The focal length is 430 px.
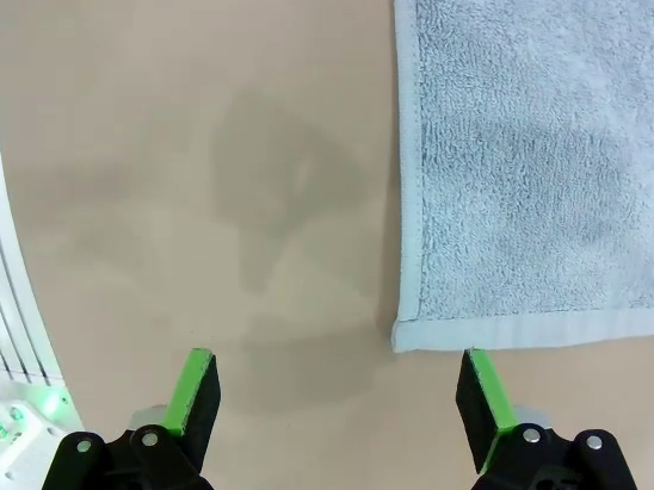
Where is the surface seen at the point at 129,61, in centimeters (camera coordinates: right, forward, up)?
(-7.2, 13.6, 6.7)

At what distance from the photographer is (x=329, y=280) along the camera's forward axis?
164 mm

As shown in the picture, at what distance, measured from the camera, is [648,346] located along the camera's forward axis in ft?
0.564

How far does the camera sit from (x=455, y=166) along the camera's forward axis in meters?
0.147

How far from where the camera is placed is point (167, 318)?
17.3 cm

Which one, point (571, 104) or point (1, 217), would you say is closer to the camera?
point (571, 104)

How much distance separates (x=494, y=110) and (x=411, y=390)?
4.77 inches

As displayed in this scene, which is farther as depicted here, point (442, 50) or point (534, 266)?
point (534, 266)

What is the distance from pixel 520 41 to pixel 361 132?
67 millimetres

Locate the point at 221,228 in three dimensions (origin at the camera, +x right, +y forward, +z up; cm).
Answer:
(-3.9, 15.8, 0.6)

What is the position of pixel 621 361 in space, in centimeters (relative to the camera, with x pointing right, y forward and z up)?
(14.7, 17.5, -5.8)

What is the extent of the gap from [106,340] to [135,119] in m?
0.102

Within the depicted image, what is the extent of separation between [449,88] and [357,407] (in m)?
0.138

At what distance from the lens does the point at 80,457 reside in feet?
0.260

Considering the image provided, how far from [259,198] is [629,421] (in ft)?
0.767

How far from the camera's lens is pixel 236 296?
0.168 meters

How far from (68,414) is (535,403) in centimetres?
42.3

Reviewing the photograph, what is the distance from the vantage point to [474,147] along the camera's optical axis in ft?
0.474

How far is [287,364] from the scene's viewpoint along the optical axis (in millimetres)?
178

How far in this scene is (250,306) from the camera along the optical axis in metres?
0.169

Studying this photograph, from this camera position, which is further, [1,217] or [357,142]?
[1,217]

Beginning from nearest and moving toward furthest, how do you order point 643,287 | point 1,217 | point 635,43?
point 635,43, point 643,287, point 1,217

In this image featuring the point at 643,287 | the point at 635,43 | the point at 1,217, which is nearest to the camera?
the point at 635,43
